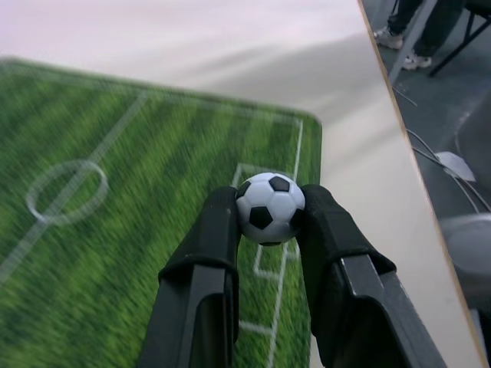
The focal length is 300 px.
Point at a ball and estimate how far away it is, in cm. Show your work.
Location: (270, 198)
Edge pixels: (270, 172), (270, 244)
Span in the image = 244 - 172 = 72 px
Actual span ≈ 2.3 cm
Distance = focal length × actual span / span in the image = 300 × 2.3 / 72 = 9.6 cm
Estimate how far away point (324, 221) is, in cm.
7.4
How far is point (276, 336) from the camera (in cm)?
11.6
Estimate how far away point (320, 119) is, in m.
0.210
